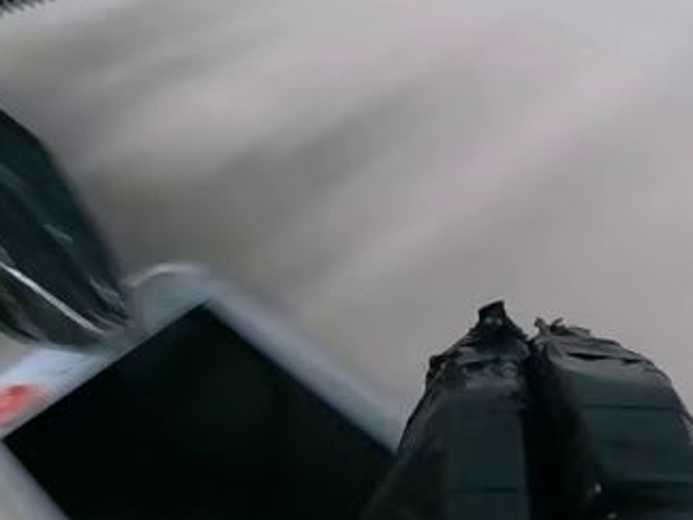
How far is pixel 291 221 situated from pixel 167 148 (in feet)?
0.149

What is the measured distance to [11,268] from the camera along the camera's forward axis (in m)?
0.138

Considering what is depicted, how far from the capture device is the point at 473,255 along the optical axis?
0.184m

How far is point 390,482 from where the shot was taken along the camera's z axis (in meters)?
0.069

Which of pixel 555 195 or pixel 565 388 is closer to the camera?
pixel 565 388

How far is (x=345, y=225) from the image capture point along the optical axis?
0.196m

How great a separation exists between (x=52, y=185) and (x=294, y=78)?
0.108 meters

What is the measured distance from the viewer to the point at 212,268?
0.186 meters

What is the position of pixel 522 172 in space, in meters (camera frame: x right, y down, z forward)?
(0.043, -0.021, 0.203)

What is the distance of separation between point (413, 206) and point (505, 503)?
14.1 cm

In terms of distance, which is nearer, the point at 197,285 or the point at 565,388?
the point at 565,388

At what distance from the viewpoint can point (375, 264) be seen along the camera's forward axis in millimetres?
185

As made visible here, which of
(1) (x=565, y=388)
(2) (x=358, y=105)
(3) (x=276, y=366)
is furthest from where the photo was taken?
(2) (x=358, y=105)

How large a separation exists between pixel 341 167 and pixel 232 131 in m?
0.034

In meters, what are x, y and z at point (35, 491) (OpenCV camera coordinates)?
(-0.053, 0.040, 0.150)

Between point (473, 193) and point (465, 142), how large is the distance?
0.069 feet

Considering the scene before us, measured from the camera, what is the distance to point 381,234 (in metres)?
0.192

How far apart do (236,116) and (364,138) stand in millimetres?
37

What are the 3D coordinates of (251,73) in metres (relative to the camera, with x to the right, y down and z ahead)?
(-0.026, -0.053, 0.247)

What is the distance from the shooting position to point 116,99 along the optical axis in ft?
0.788

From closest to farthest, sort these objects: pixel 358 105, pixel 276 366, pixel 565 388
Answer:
pixel 565 388 < pixel 276 366 < pixel 358 105

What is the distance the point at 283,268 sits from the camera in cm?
18.6
